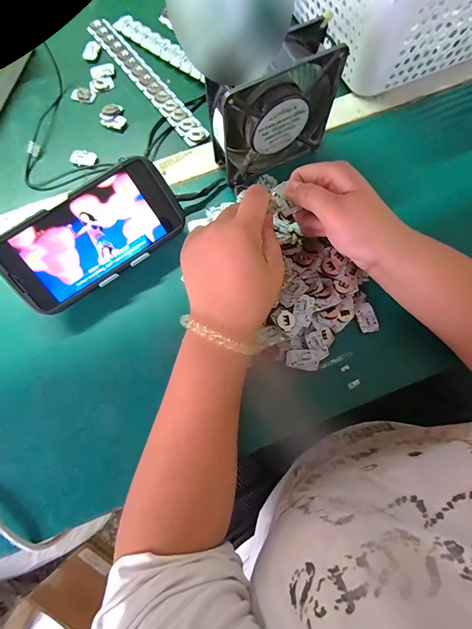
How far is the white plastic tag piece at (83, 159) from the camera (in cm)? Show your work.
Edge pixels: (69, 158), (97, 158)
Real span ≈ 3.5 cm
Apparent span = 97 − 69 = 28 px
Focal length ≈ 320 px
Depth = focal length × real span / apparent span = 320 × 3.5 / 28 = 40.0 cm
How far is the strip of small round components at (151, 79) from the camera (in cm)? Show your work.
Edge pixels: (93, 20), (201, 142)
Real span ≈ 21.1 cm
Apparent span = √((201 − 93)² + (142 − 20)²) = 163 px
Depth = focal length × real span / apparent span = 320 × 21.1 / 163 = 41.4 cm
